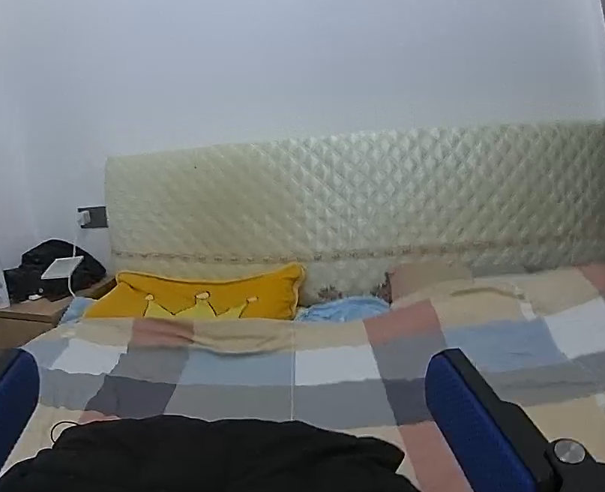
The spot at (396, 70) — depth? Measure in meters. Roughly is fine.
1.4 m

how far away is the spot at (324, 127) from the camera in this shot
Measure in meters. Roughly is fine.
1.5 m

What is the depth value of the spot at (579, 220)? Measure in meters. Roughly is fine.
1.3 m

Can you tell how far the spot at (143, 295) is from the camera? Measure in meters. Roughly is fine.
1.3 m

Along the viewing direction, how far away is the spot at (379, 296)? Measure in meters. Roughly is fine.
1.4 m

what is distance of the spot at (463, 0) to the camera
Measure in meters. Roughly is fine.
1.3 m

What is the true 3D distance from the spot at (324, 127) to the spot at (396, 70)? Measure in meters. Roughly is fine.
0.3 m

